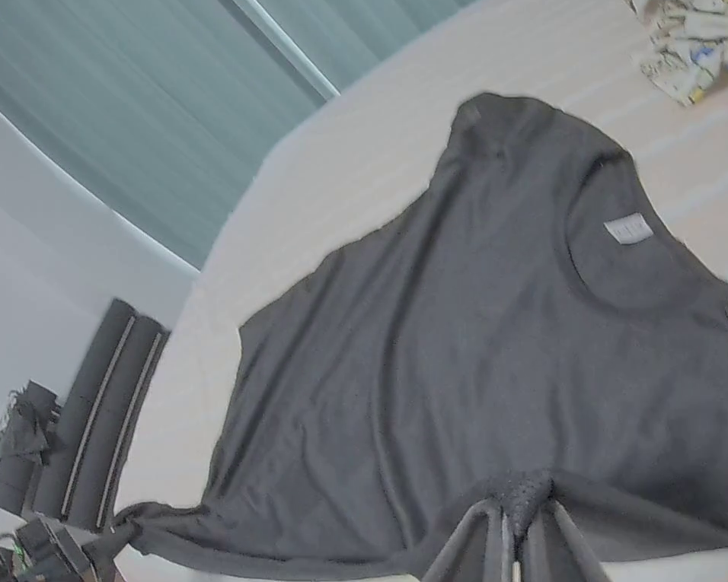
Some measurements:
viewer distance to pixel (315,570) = 30 centimetres.
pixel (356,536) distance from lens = 28 centimetres.
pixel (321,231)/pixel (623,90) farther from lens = Pixel (321,231).
